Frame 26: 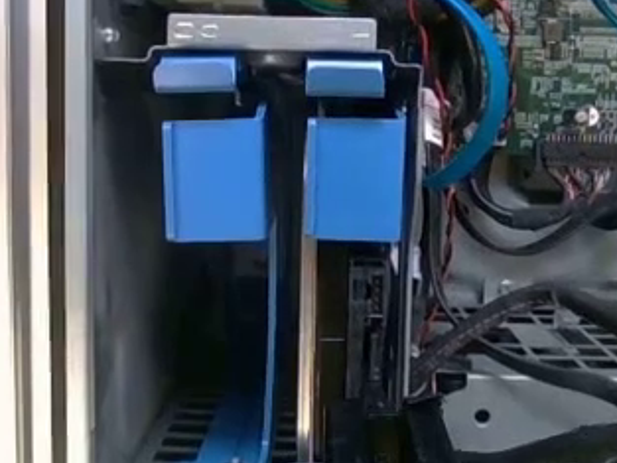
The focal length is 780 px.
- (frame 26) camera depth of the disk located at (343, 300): 174 mm.
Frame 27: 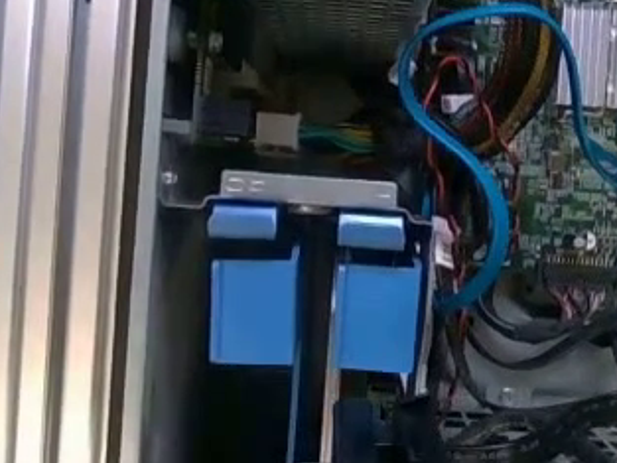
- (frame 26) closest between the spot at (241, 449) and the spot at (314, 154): The spot at (314, 154).
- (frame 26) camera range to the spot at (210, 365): 302 mm.
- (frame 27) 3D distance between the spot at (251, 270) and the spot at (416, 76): 130 mm.
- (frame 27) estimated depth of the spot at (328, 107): 324 mm.
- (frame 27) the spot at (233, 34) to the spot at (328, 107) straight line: 108 mm.
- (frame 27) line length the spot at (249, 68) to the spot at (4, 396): 208 mm.
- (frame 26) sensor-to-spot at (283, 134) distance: 176 mm.
